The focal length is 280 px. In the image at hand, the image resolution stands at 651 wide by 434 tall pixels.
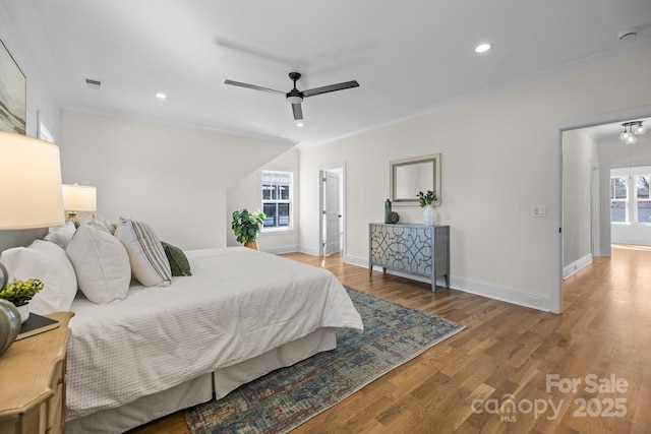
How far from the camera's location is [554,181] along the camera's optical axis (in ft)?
9.82

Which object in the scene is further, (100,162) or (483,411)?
(100,162)

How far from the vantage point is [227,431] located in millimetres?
1466

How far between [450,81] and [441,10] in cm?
131

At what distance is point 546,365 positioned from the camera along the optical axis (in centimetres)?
205

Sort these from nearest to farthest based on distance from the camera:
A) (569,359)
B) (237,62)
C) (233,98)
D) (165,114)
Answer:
(569,359) → (237,62) → (233,98) → (165,114)

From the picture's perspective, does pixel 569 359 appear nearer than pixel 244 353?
No

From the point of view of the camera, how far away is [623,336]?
246 centimetres

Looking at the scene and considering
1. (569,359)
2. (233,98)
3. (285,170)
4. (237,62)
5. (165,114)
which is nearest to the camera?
(569,359)

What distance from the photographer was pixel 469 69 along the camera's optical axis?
2.93 meters

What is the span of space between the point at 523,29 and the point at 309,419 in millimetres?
3207

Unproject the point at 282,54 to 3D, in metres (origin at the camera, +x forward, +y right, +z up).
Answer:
(2.63, -0.41, 1.53)

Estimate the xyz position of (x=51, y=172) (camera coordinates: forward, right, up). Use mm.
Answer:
(903, -883, 144)

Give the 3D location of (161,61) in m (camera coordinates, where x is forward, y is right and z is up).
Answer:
(2.76, -1.62, 1.53)

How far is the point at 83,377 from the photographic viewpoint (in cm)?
125

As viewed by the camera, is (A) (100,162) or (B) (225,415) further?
(A) (100,162)

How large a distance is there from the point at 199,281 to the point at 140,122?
3.73 m

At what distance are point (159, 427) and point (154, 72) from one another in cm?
320

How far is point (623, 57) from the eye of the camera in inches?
102

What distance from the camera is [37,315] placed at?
109cm

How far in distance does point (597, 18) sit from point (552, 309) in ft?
8.76

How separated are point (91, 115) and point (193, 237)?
2300 mm

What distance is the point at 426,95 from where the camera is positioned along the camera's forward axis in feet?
11.8
